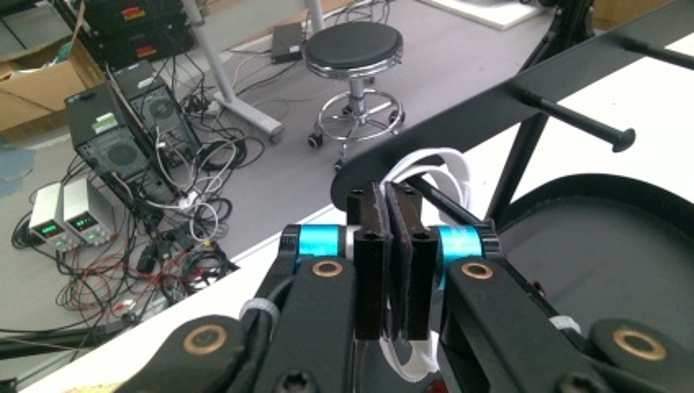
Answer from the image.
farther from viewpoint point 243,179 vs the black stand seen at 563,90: point 243,179
